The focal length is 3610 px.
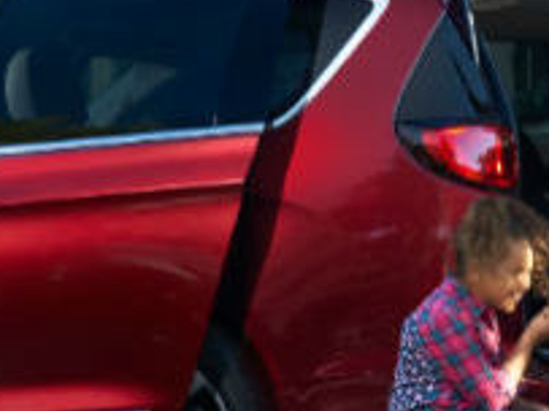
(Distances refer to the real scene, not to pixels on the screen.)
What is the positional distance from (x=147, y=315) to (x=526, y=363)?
0.96m

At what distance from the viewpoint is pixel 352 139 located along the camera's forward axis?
8.75 m

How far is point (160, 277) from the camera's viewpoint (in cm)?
886

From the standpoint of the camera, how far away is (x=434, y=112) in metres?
8.78

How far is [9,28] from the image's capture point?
946 centimetres

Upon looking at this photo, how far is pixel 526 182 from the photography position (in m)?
9.04

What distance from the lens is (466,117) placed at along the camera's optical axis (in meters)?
8.78

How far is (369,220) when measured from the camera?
28.6ft

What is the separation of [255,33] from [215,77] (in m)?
0.15

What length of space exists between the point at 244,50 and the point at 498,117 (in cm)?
70

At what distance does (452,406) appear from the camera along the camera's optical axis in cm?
848

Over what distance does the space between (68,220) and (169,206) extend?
0.30 metres

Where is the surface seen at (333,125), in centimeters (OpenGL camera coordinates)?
(14, 19, -876)

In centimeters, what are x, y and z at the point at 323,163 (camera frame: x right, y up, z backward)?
(12, 10, -874)

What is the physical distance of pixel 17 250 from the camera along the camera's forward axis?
29.8 ft

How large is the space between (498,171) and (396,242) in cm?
30

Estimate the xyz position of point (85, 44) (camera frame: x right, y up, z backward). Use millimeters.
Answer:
(-490, 417, -9365)
